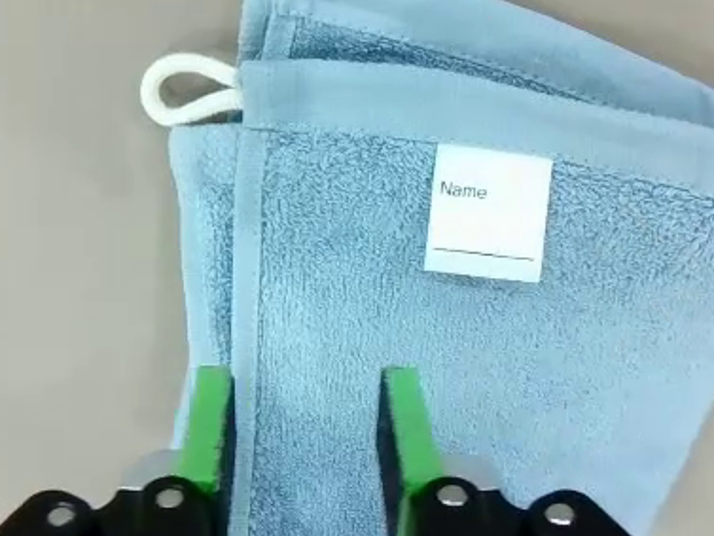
- deeper of the surface at (x=55, y=400) and the white label at (x=489, y=213): surface at (x=55, y=400)
- viewer distance to the blue towel at (x=491, y=311) (cm): 18.9
- Euclidean the white label at (x=489, y=213)–the blue towel at (x=491, y=311) (cm): 2.8
- the surface at (x=347, y=2) distance to camera (cm): 17.2
- direct distance the surface at (x=180, y=345)–the surface at (x=55, y=400) (cm): 5.9
- nearer item, the surface at (x=180, y=345) vs the surface at (x=601, y=273): surface at (x=601, y=273)
- range the surface at (x=529, y=374) to the surface at (x=330, y=446) (cm): 6.1
- distance camera to the surface at (x=529, y=374) (cm): 19.0
